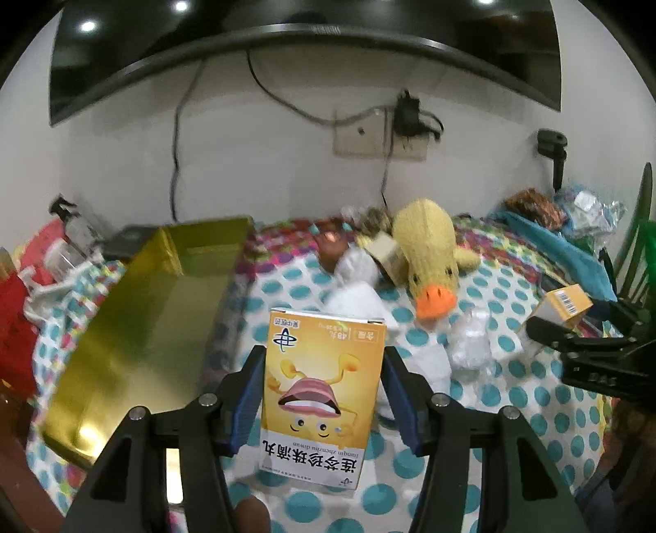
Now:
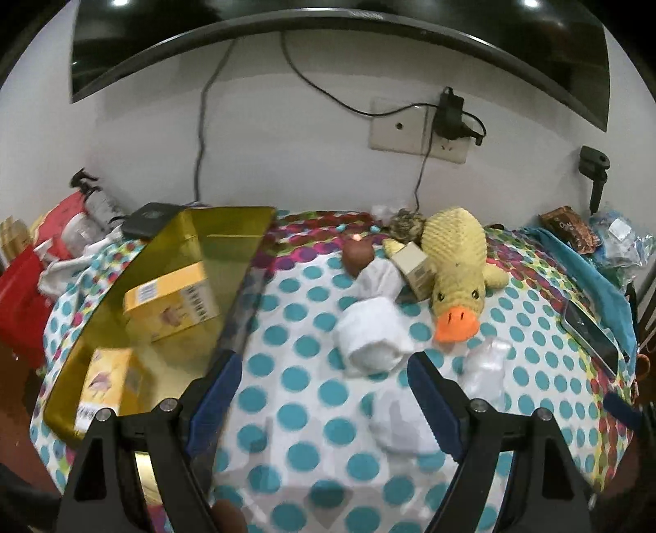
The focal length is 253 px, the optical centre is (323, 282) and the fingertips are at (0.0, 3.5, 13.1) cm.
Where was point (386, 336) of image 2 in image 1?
[371, 317]
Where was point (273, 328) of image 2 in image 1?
[261, 327]
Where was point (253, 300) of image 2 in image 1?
[238, 304]
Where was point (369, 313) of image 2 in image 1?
[351, 298]
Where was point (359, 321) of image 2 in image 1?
[343, 304]
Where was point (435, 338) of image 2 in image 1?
[416, 318]
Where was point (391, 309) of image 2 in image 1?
[372, 293]
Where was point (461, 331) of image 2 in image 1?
[440, 305]
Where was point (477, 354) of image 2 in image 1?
[460, 325]
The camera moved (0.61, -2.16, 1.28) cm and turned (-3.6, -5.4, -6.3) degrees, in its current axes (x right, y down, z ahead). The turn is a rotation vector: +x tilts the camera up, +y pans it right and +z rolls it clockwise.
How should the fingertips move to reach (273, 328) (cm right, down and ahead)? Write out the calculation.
Same point in image 1: (261, 327)
Lens distortion: small
Corrected for the turn = (261, 327) rotated by (3.6, 5.4, 6.3) degrees = (283, 305)
Parallax in y = 305 - 328 = -23 px
Pixels from centre = 305 - 282 = 23 px
Depth = (focal length × move down - pixels from centre × move ahead) / parallax = (253 × (-2.16) - 23 × 1.28) / (-23) = (-546.48 - 29.44) / (-23) = -575.92 / (-23) = 25.0 cm
Right of the camera ≈ -5.1 cm
Down from the camera ≈ 4.6 cm
From the fingertips = (right, down, depth) - fingertips = (-5.1, 4.6, 25.0) - (0.0, 3.5, 13.1) = (-5.1, 1.1, 11.9) cm
Between the fingers? no
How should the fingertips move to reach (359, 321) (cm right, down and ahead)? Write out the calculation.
Same point in image 1: (343, 304)
Lens distortion: small
Corrected for the turn = (343, 304) rotated by (3.6, 5.4, 6.3) degrees = (365, 292)
Parallax in y = 292 - 321 = -29 px
Pixels from centre = 292 - 282 = 10 px
Depth = (focal length × move down - pixels from centre × move ahead) / parallax = (253 × (-2.16) - 10 × 1.28) / (-29) = (-546.48 - 12.8) / (-29) = -559.28 / (-29) = 19.3 cm
Right of the camera = (x - centre x) × depth / focal length = (359 - 323) × 19.3 / 253 = 2.7 cm
Down from the camera = (y - centre y) × depth / focal length = (321 - 282) × 19.3 / 253 = 3.0 cm
From the fingertips = (right, down, depth) - fingertips = (2.7, 3.0, 19.3) - (0.0, 3.5, 13.1) = (2.7, -0.5, 6.2) cm
Between the fingers? no
